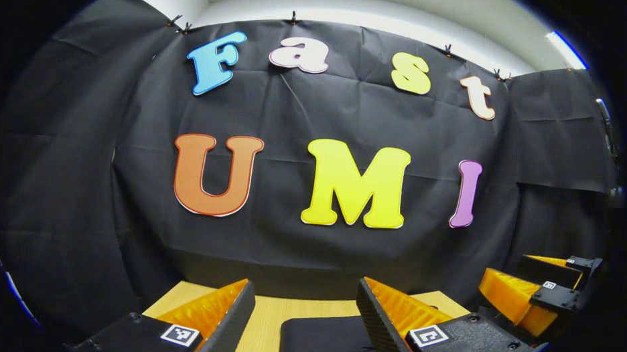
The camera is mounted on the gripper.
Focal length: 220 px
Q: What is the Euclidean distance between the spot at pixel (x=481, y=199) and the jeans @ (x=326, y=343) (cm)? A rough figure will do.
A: 82 centimetres.
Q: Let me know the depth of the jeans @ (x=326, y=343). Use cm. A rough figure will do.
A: 38 centimetres.
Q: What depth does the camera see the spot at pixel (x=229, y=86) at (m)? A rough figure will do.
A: 0.68 metres.
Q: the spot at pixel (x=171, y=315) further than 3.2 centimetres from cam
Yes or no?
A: Yes.
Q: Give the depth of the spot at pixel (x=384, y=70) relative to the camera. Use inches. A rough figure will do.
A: 28 inches.
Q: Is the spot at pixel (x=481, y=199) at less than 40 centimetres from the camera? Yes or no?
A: No.
